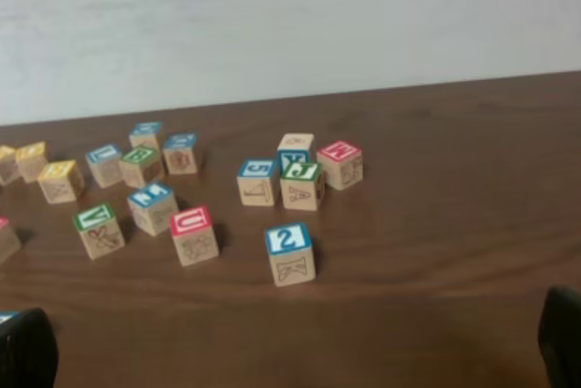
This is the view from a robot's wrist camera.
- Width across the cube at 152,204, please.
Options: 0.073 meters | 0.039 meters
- 0.039 meters
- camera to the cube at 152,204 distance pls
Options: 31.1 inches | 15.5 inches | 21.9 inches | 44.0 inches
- 15.5 inches
